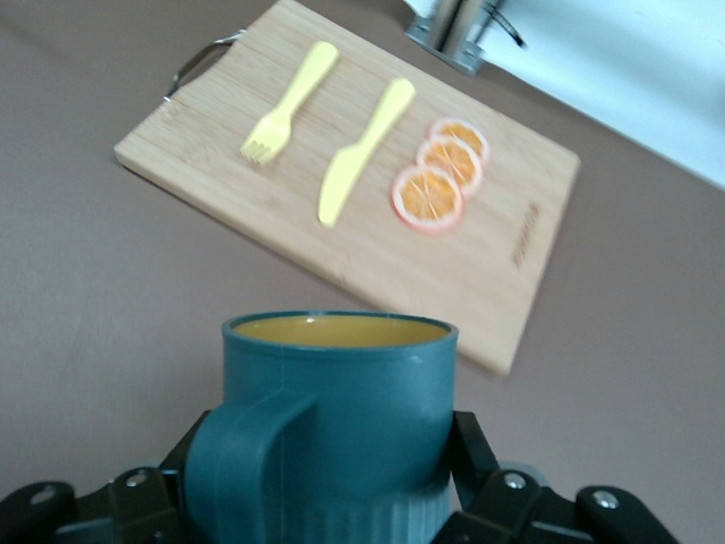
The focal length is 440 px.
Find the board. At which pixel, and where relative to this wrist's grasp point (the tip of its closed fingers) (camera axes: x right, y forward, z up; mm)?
(497, 283), offset (114, 180, 57)

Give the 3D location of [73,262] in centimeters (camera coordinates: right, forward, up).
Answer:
(-19.8, 29.4, 1.0)

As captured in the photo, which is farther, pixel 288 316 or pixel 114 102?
pixel 114 102

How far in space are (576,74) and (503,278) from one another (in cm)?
32.4

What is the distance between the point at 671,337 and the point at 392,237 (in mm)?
258

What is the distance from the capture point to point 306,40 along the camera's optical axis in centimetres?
40.6

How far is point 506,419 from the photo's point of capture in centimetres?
31.2

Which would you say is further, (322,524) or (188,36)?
(188,36)

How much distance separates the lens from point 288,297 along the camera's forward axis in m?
0.316

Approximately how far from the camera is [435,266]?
0.336 m

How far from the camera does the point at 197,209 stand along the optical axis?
32.9cm

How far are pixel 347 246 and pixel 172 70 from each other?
228 mm

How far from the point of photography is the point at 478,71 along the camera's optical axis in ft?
1.524

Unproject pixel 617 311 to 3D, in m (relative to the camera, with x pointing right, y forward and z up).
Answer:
(0.216, 0.374, -0.029)

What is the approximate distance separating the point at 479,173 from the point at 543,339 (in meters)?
0.149

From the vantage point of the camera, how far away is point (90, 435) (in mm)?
255

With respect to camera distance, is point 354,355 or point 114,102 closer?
point 354,355

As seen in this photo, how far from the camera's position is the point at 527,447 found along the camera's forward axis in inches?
12.08

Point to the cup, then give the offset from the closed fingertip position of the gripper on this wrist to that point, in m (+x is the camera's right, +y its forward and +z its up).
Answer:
[341, 418], offset (0.004, -0.055, 0.027)
